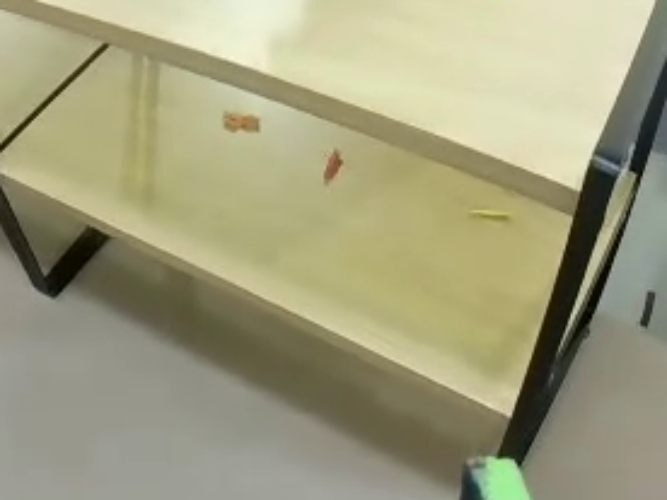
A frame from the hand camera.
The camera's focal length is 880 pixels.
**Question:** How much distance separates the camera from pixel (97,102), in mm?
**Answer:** Approximately 612 mm.

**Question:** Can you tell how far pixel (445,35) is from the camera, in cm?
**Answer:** Approximately 36.6 cm.

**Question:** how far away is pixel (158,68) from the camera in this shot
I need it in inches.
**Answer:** Approximately 24.8 in.

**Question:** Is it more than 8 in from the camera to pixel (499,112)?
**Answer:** Yes.

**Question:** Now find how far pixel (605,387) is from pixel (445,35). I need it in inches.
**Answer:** Approximately 14.5 in.

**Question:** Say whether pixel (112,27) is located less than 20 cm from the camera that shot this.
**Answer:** No.

